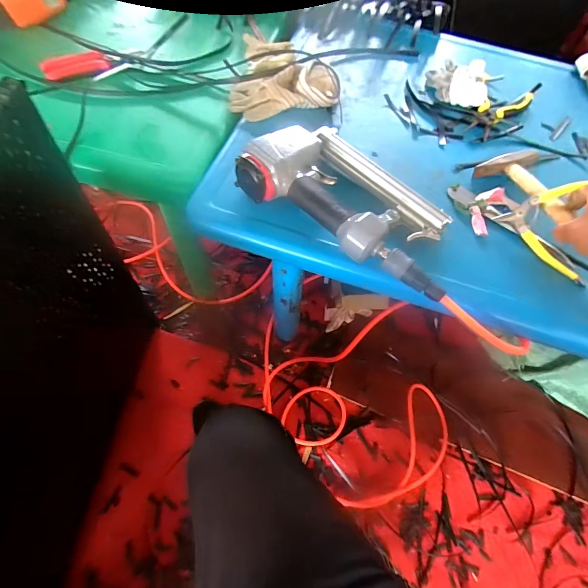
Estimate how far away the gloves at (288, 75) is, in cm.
56.5
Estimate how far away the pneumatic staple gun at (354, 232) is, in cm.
43.6
